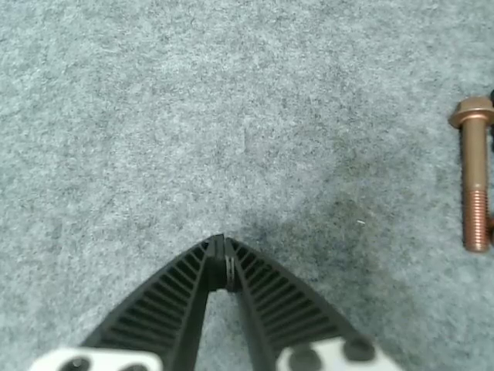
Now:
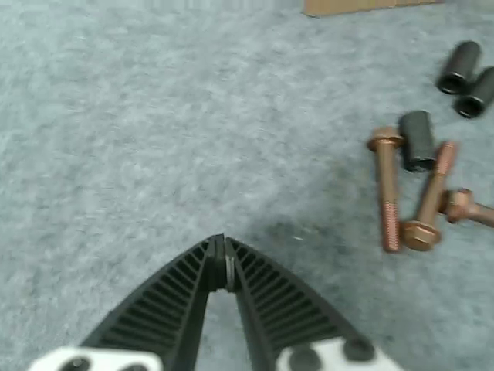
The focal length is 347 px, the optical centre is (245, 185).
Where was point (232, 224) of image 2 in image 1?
[281, 197]
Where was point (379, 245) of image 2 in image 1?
[458, 241]
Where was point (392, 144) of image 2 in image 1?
[482, 118]
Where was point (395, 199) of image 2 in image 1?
[484, 185]
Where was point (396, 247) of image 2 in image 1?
[480, 246]
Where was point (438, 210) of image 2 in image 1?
out of view
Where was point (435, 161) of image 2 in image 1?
out of view
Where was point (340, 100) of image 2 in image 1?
[418, 63]
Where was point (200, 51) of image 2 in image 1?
out of view
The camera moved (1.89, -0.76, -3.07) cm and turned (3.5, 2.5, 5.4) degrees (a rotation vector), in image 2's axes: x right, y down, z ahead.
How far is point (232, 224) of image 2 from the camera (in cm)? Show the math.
In image 1: (281, 197)
Lens distortion: small
Without the rotation = (281, 197) rotated by (-3.5, -2.5, -5.4) degrees = (268, 215)
Disparity in x = 268 - 232 = 36 px
Pixels from centre = 268 - 245 = 23 px
Depth = (focal length · move right - pixels from centre · move ahead) / disparity = (347 · 1.89 - 23 · (-3.07)) / 36 = (655.83 - (-70.61)) / 36 = 726.44 / 36 = 20.2 cm
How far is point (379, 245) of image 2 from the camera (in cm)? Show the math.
In image 1: (458, 241)
Lens distortion: small
Without the rotation = (458, 241) rotated by (-3.5, -2.5, -5.4) degrees = (445, 242)
Disparity in x = 445 - 379 = 66 px
Pixels from centre = 445 - 245 = 200 px
Depth = (focal length · move right - pixels from centre · move ahead) / disparity = (347 · 1.89 - 200 · (-3.07)) / 66 = (655.83 - (-614)) / 66 = 1269.83 / 66 = 19.2 cm
